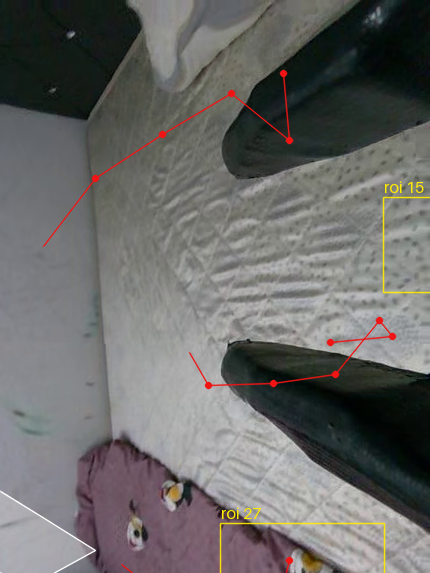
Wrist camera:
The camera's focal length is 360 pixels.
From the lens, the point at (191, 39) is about 66.7 cm away.
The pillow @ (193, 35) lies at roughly 65.9 cm from the camera.
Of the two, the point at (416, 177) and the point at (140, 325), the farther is the point at (140, 325).
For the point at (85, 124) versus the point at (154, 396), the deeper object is the point at (85, 124).
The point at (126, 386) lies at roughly 120.9 cm from the camera.
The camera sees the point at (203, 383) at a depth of 83.6 cm.
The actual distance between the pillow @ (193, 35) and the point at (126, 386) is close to 99.2 cm.
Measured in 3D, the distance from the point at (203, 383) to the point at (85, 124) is 111.3 cm.
